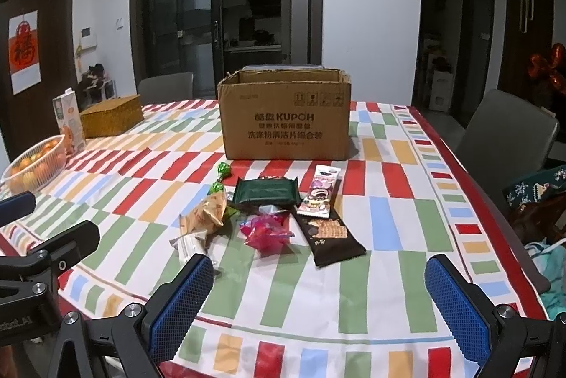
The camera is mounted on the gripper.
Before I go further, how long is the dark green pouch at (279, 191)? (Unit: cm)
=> 9.0 centimetres
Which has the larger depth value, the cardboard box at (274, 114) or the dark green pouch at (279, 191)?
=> the cardboard box
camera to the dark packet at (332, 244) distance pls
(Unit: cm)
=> 28.7 centimetres
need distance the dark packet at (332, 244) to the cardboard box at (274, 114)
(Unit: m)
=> 0.255 metres
